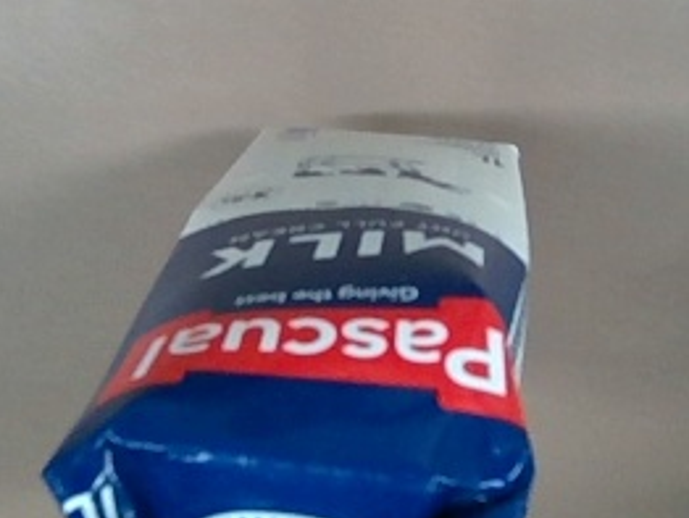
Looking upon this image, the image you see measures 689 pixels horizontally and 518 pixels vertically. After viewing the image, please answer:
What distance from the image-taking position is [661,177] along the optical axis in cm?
33.9

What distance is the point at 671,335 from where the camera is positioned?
352mm

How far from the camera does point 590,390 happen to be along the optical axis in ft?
1.18

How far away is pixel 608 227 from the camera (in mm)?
344

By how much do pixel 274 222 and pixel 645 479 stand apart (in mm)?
231

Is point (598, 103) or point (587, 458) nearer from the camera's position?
point (598, 103)

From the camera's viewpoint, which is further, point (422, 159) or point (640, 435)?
point (640, 435)

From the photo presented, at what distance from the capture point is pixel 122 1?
334 millimetres

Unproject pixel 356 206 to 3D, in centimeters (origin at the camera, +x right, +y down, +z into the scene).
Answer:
(0.2, -1.0, 19.8)

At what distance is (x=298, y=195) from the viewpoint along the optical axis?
0.673 feet

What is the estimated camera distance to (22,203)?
35.3cm

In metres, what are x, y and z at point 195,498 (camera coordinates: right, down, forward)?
(-0.017, 0.027, 0.119)

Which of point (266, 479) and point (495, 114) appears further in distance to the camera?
point (495, 114)

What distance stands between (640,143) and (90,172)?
0.611ft

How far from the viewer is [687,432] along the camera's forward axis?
36.1cm

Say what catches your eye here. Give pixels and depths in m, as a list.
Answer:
- milk (332, 353): 0.133 m

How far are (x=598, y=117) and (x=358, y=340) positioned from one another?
0.22 meters

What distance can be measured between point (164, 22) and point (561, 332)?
0.17m
